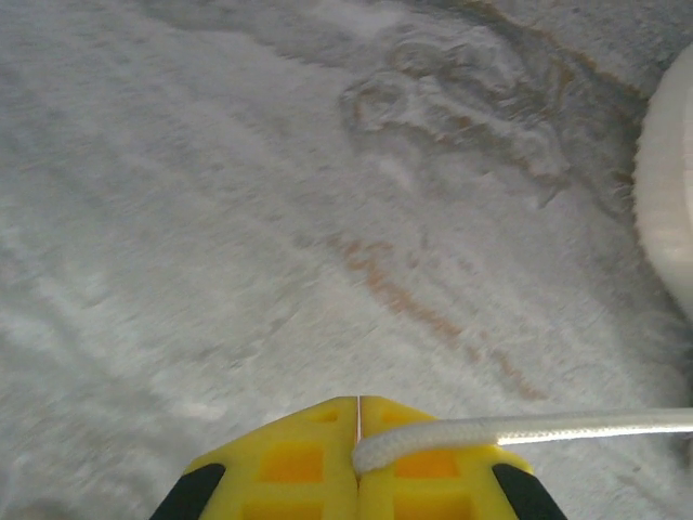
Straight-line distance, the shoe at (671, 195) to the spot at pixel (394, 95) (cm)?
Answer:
12.3 cm
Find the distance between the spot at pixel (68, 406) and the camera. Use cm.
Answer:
17.2 cm
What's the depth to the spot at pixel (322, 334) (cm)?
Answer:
18.2 cm
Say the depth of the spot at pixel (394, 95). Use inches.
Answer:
7.0 in
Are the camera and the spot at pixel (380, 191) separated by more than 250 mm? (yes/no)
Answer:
no
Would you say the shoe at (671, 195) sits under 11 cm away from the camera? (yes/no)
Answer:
no
